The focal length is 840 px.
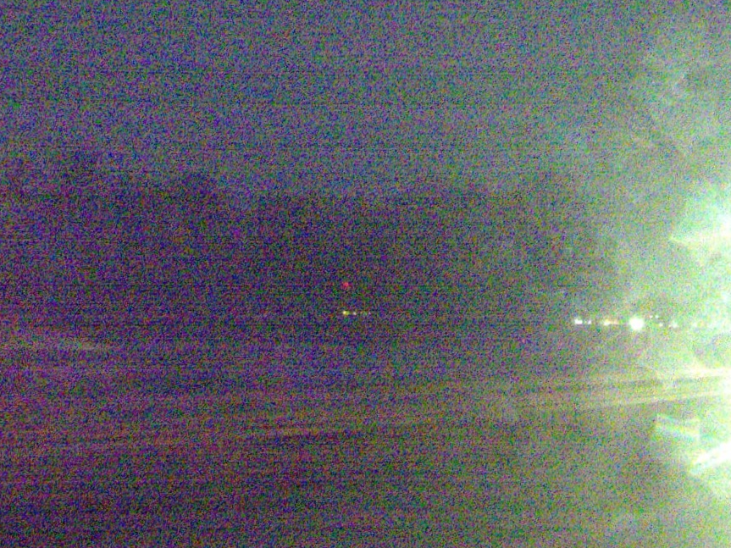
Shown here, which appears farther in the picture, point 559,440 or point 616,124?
point 559,440

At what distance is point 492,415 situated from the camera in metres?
11.8

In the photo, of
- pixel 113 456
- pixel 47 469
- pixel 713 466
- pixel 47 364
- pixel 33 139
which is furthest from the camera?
pixel 47 364

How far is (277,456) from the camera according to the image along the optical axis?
9.13m

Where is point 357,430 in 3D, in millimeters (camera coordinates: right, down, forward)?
(-87, 1888, 10412)

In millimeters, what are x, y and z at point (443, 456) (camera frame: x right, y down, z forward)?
(992, 2221, 10450)

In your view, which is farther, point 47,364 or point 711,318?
point 47,364

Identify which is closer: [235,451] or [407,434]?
[235,451]

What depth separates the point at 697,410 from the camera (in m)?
14.9

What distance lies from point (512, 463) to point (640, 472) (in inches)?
97.7

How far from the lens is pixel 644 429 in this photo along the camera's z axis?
13425 millimetres

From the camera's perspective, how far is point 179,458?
28.5 feet

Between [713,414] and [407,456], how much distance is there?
764 cm

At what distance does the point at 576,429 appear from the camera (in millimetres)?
12475

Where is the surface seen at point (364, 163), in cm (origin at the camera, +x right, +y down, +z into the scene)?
(0, -28, 221)

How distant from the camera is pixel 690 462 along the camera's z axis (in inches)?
393

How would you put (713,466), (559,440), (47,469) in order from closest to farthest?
(47,469) → (713,466) → (559,440)

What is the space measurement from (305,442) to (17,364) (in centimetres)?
5633

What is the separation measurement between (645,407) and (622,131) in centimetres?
1344

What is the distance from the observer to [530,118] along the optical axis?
2.52 meters

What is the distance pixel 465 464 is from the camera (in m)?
10.6

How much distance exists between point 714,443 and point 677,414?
2.99 metres

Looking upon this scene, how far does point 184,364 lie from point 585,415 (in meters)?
57.2
